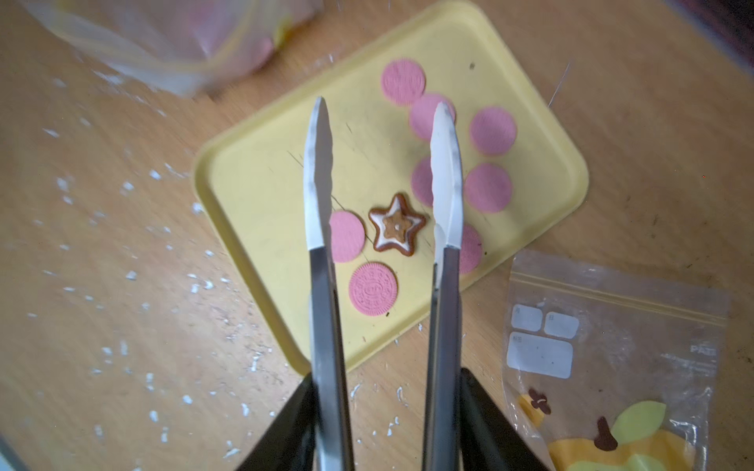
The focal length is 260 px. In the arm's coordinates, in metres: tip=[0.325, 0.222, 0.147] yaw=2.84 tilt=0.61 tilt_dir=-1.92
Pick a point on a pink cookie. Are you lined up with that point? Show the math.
Pink cookie: pixel (373, 287)
Spot straight below the gripper: (377, 320)
Offset right in the image ~ -0.004 m
Offset up in the image ~ 0.026 m
Image right, in the arm's axes = (cos(yaw), sin(yaw)) = (cos(2.84), sin(2.84)) = (-0.955, 0.297)
Image up, in the arm's axes = (-sin(yaw), cos(yaw)) = (-0.297, -0.955)
Move = offset right * image right + offset up * image up = -0.004 * (-0.955, 0.297) + 0.026 * (-0.297, -0.955) = (-0.004, -0.026) m
New position = tip + move = (0.325, 0.222) + (-0.004, -0.026) = (0.321, 0.196) m
Length of the move = sqrt((-0.004)**2 + (-0.026)**2) = 0.026 m
Lined up (within 0.02 m)? 0.026 >= 0.02, so no
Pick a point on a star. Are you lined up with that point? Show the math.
Star: pixel (396, 221)
Spot straight below the gripper: (377, 320)
Offset right in the image ~ 0.015 m
Offset up in the image ~ 0.078 m
Image right, in the arm's axes = (cos(yaw), sin(yaw)) = (cos(2.84), sin(2.84)) = (-0.955, 0.297)
Image up, in the arm's axes = (-sin(yaw), cos(yaw)) = (-0.297, -0.955)
Move = offset right * image right + offset up * image up = 0.015 * (-0.955, 0.297) + 0.078 * (-0.297, -0.955) = (-0.037, -0.070) m
New position = tip + move = (0.325, 0.222) + (-0.037, -0.070) = (0.288, 0.152) m
Length of the move = sqrt((-0.037)**2 + (-0.070)**2) = 0.079 m
Lined up (within 0.02 m)? 0.079 >= 0.02, so no
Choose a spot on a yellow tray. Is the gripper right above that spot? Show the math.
Yellow tray: pixel (247, 179)
Spot straight below the gripper: (377, 320)
Offset right in the image ~ -0.121 m
Offset up in the image ~ 0.115 m
Image right, in the arm's axes = (cos(yaw), sin(yaw)) = (cos(2.84), sin(2.84)) = (-0.955, 0.297)
Image up, in the arm's axes = (-sin(yaw), cos(yaw)) = (-0.297, -0.955)
Move = offset right * image right + offset up * image up = -0.121 * (-0.955, 0.297) + 0.115 * (-0.297, -0.955) = (0.081, -0.146) m
New position = tip + move = (0.325, 0.222) + (0.081, -0.146) = (0.406, 0.076) m
Length of the move = sqrt(0.081**2 + (-0.146)**2) = 0.167 m
Lined up (within 0.02 m)? 0.167 >= 0.02, so no
